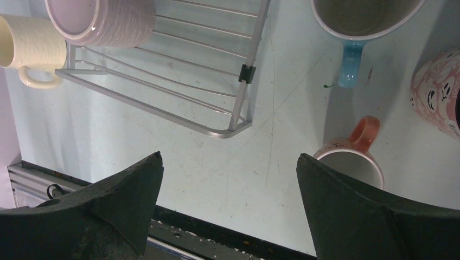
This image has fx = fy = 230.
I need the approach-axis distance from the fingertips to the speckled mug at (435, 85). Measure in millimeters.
about 67 millimeters

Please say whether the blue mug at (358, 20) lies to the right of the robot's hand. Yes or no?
yes

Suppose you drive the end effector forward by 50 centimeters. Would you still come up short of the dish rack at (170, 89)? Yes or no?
no

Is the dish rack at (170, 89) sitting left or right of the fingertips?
left

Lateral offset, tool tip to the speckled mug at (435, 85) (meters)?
right by 0.169 meters

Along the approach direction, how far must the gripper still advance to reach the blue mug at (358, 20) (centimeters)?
about 17.6 centimeters

